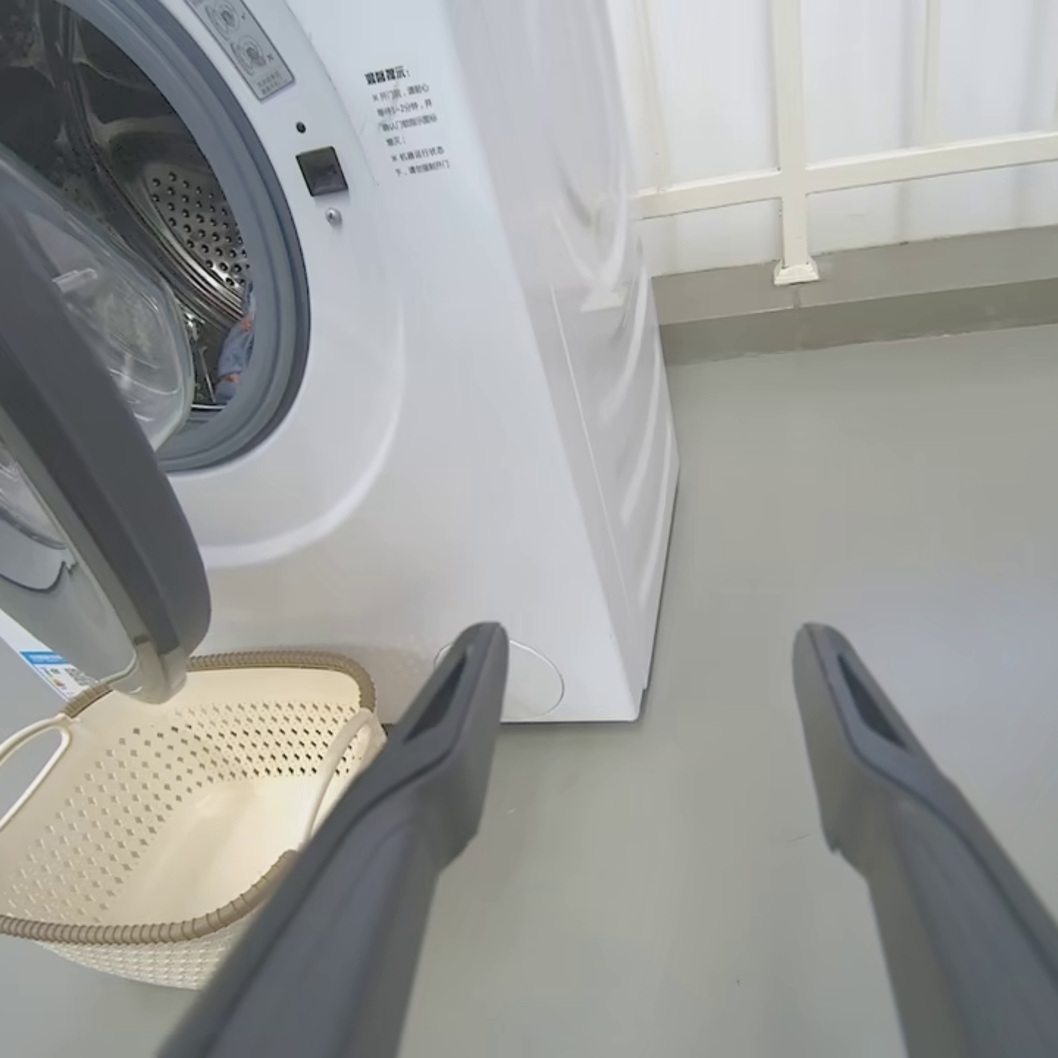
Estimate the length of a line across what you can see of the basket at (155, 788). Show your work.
Physical size ≈ 23.3 cm
Edge pixels: (41, 943), (258, 652)
Apparent size = √((258 − 41)² + (943 − 652)²) = 363 px
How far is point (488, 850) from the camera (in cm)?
55.2
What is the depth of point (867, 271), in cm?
120.6
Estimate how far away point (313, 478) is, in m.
0.504
